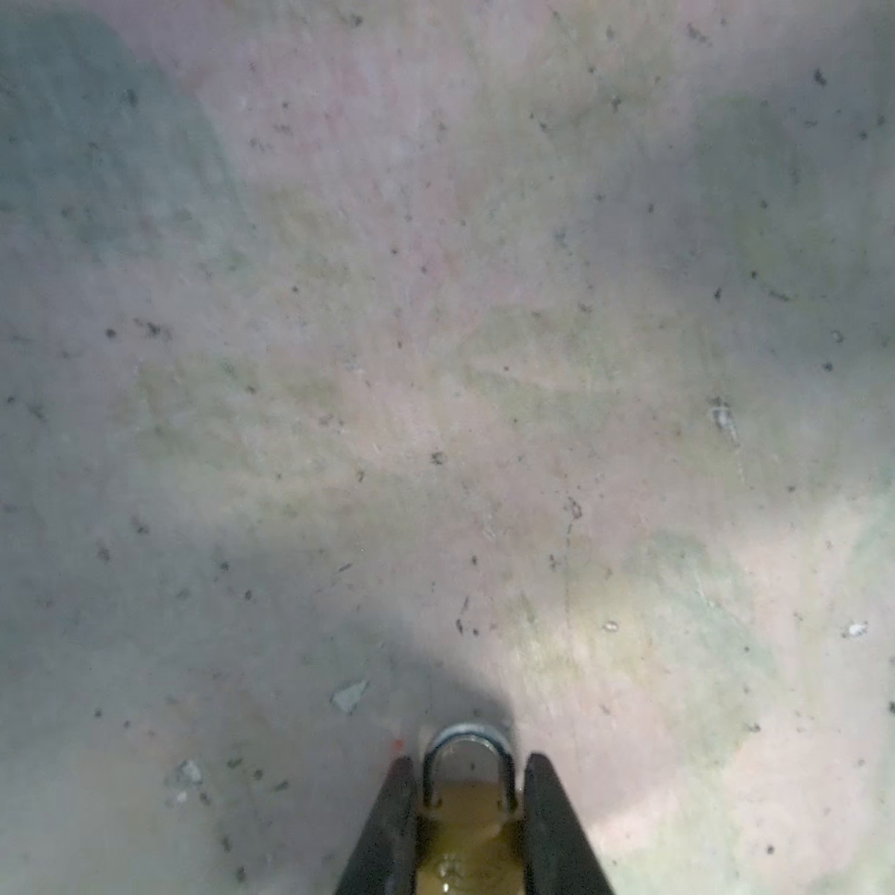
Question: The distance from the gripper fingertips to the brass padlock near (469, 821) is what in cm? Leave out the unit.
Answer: 1.4

